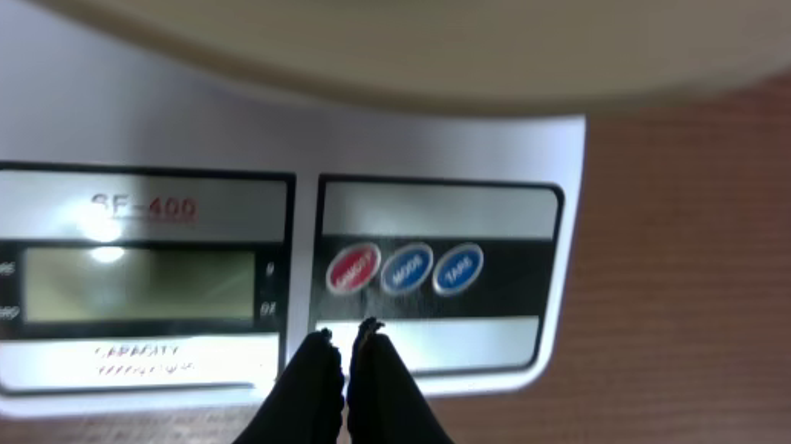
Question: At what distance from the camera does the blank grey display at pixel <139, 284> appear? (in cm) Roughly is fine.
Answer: ~12 centimeters

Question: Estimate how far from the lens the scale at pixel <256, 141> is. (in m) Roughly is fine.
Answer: ~0.12 meters

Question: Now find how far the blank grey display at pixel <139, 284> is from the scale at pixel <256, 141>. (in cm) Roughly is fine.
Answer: ~4 centimeters

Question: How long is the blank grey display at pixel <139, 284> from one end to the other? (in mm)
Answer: ~50 millimeters

